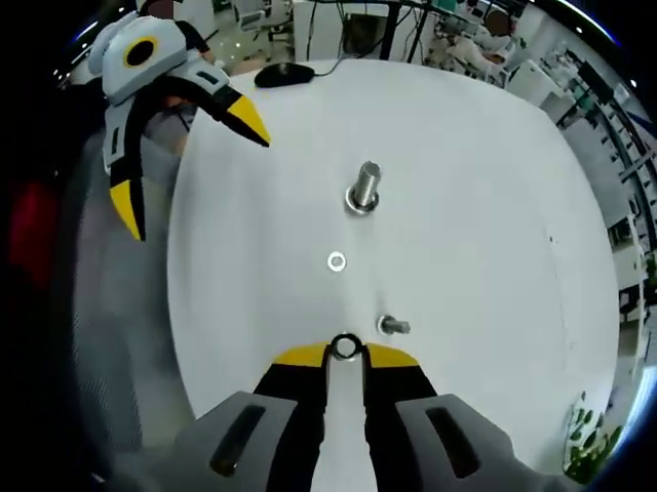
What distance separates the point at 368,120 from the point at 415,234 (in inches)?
7.31

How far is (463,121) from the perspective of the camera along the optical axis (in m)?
0.302

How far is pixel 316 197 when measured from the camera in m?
0.237

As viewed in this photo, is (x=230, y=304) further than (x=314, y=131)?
No

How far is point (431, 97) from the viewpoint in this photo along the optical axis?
0.315 m

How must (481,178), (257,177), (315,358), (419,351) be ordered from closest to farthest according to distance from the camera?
(315,358)
(419,351)
(257,177)
(481,178)

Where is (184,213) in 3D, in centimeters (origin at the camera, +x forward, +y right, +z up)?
(22.5, -19.3, 4.7)

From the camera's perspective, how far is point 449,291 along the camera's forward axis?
0.214 meters

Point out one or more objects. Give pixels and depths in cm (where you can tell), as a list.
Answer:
- large bolt (361, 190): 19.4 cm
- white bench (494, 205): 25.2 cm
- thin metal washer (346, 346)
- loose washer (336, 262): 21.7 cm
- small upright bolt (393, 325): 17.4 cm

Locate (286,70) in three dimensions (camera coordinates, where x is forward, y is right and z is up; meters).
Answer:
(0.283, -0.089, 0.324)

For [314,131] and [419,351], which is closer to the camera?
[419,351]

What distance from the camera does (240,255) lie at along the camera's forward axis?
214 mm

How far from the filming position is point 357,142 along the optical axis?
264mm

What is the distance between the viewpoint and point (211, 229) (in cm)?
22.1

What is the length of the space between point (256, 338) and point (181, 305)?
0.326ft

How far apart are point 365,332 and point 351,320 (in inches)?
0.74

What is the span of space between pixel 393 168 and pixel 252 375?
0.943 feet

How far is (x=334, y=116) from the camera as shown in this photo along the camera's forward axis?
278 mm
